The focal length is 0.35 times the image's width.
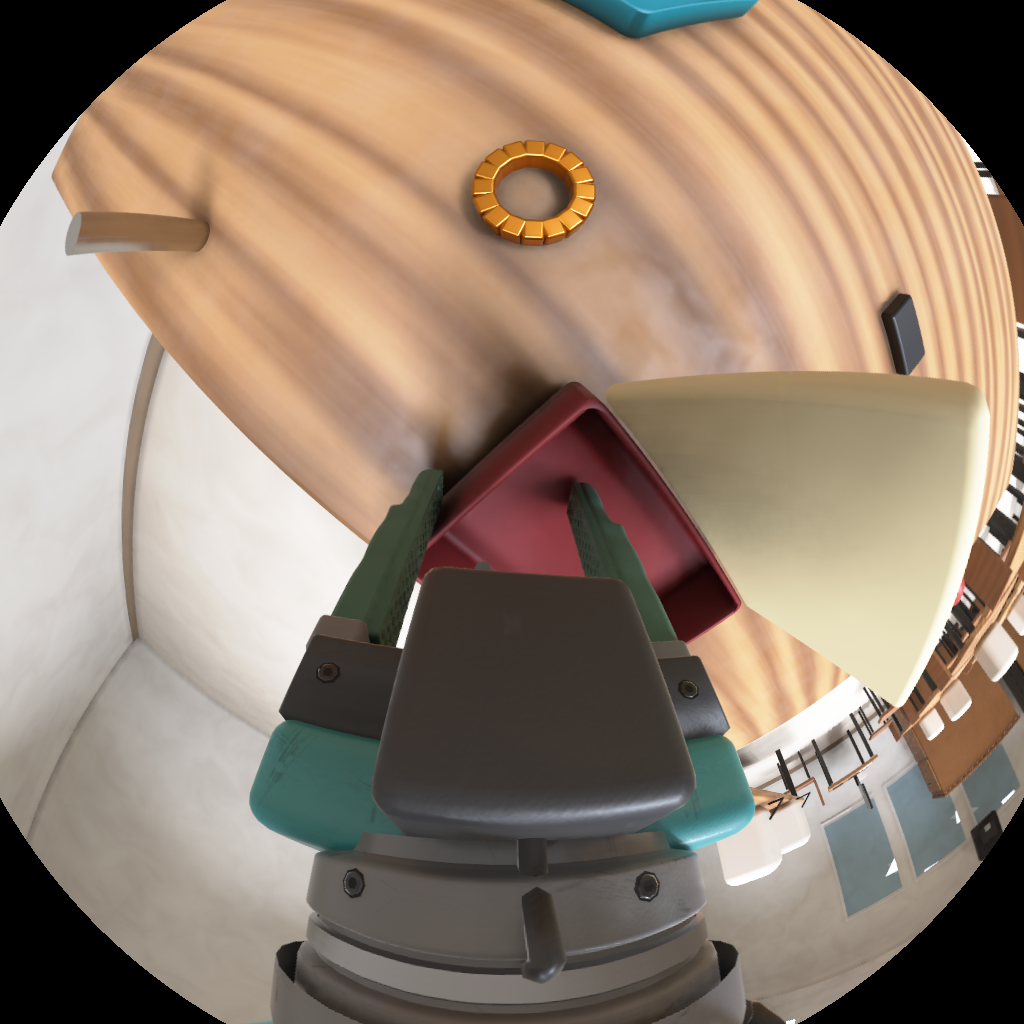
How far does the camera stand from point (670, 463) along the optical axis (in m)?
0.111

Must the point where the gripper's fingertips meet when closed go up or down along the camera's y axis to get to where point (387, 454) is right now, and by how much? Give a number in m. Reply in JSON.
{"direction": "up", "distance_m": 0.020}

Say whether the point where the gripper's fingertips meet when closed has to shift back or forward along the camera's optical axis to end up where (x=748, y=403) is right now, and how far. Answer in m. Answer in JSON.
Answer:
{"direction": "back", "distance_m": 0.112}

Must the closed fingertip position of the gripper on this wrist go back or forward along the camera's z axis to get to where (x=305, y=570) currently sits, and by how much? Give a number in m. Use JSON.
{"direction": "forward", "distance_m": 1.004}

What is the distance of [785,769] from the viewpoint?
2.265 meters

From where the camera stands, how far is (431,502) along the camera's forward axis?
0.449 feet

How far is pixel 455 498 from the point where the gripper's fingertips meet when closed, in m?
0.026

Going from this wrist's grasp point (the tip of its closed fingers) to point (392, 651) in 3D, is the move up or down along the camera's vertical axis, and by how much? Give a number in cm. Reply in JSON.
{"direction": "down", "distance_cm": 3.6}

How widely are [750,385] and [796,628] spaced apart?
0.129 meters

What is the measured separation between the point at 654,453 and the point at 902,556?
0.087 meters

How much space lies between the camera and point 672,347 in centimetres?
14.3

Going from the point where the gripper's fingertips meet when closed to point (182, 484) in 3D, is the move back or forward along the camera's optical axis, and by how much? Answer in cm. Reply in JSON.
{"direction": "forward", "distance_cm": 82.2}

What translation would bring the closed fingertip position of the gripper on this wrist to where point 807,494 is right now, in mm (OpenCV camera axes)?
(68, 6, -109)

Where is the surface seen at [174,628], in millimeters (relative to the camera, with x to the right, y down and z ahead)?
(-2265, 782, 1505)

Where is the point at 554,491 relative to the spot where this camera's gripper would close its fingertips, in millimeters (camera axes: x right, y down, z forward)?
(24, -1, 10)

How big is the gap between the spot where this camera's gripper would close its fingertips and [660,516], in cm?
8.8

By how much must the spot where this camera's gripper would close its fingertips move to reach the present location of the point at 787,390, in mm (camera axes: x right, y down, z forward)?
(51, -11, -122)

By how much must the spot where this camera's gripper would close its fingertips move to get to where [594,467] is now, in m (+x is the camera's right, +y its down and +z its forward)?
(0.044, -0.012, 0.004)

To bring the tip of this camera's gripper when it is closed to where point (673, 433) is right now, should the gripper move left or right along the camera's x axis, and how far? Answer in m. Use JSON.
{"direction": "right", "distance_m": 0.049}

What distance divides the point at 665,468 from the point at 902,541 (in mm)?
86
